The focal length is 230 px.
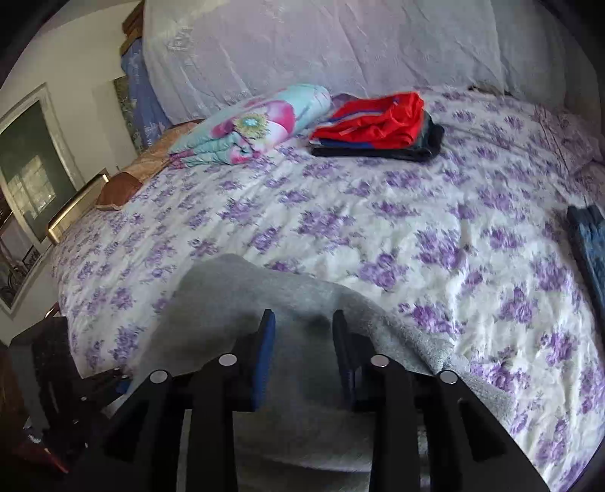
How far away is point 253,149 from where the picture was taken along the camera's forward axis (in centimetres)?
49.8

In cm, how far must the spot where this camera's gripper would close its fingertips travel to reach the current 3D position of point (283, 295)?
2.8

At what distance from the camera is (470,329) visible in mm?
160

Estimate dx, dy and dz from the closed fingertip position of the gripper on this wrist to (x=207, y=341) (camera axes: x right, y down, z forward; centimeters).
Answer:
(-6.5, 2.0, 1.0)

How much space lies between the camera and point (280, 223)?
13.02 inches

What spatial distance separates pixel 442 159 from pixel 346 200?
0.24 m

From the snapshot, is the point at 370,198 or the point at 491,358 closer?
the point at 491,358

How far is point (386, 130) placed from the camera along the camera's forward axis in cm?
36.1

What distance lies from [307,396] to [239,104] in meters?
0.90

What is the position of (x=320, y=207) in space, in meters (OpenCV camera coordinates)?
(0.024, -0.073, 0.334)

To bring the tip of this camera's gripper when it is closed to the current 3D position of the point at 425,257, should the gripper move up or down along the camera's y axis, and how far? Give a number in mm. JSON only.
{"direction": "up", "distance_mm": 37}

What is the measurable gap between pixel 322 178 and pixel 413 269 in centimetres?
24.7

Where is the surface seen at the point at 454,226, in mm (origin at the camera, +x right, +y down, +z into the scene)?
(191, -39, 248)

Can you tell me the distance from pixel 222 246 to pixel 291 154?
0.984 ft

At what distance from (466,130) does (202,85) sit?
1.05m

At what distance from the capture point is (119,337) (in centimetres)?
23.2

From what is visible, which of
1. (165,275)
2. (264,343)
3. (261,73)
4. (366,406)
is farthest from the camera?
(261,73)

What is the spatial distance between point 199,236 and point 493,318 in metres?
0.41

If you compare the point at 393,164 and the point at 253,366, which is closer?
the point at 253,366

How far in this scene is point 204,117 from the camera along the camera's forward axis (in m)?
0.93

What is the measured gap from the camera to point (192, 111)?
35.63 inches

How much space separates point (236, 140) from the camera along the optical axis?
1.612 ft

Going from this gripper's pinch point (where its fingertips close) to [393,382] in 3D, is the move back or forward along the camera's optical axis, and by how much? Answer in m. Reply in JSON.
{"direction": "back", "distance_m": 0.066}

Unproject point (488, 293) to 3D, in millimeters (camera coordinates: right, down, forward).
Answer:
(185, 36, 176)

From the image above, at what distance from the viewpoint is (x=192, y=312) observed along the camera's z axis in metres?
0.16

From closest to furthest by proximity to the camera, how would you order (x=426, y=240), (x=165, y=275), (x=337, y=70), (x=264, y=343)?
(x=264, y=343) < (x=426, y=240) < (x=165, y=275) < (x=337, y=70)

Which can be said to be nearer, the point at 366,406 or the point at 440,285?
the point at 366,406
